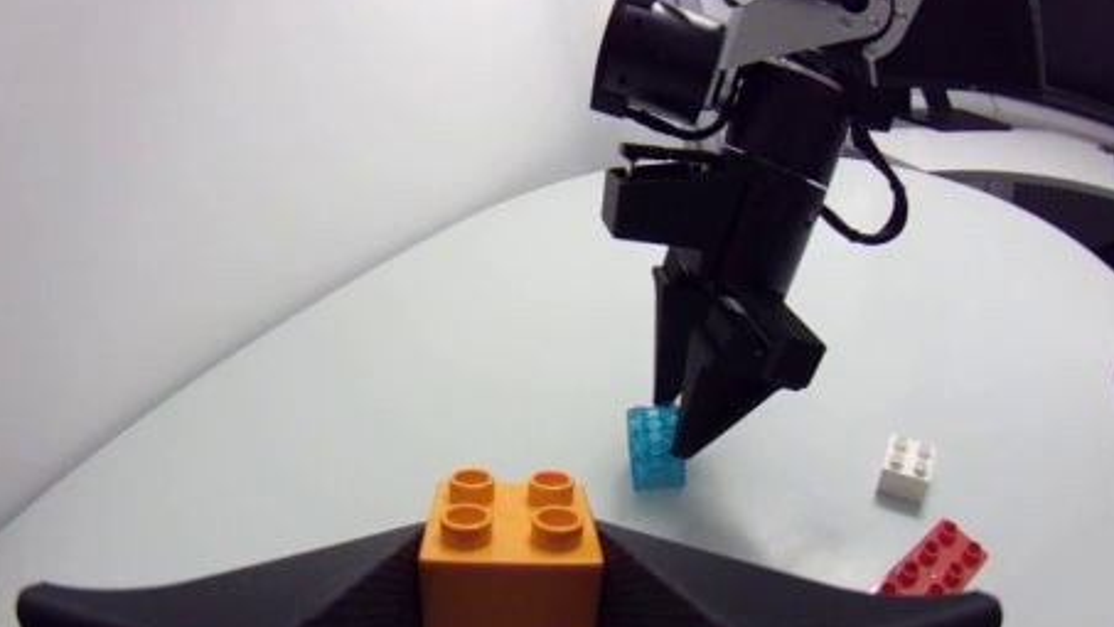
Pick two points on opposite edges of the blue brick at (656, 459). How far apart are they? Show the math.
True size ≈ 4.9 cm
Endpoints: (652, 408), (659, 491)
Size in the image = sqrt((659 - 652)^2 + (491 - 408)^2) = 83 px
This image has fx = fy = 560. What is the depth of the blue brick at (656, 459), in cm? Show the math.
Distance from the camera = focal length * true size / size in the image = 560 * 4.9 / 83 = 33.1 cm
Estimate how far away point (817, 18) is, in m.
0.160
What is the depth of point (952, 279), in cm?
41.9
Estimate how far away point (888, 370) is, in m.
0.347
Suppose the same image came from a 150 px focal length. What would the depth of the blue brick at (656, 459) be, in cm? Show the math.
Distance from the camera = focal length * true size / size in the image = 150 * 4.9 / 83 = 8.9 cm
